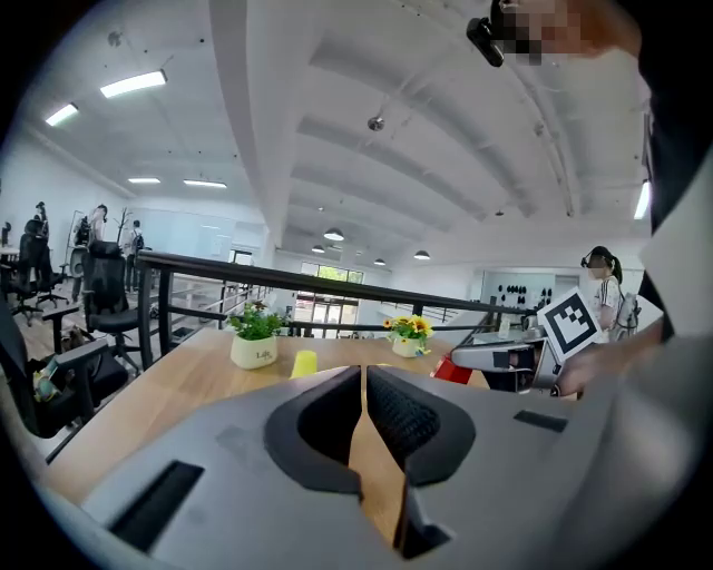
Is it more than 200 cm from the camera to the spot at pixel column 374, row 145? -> yep
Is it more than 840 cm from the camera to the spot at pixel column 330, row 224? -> nope
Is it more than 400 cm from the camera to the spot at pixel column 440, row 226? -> yep
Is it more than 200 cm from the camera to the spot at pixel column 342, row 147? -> yep
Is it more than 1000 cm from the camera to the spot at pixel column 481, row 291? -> nope
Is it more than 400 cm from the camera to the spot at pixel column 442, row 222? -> yep
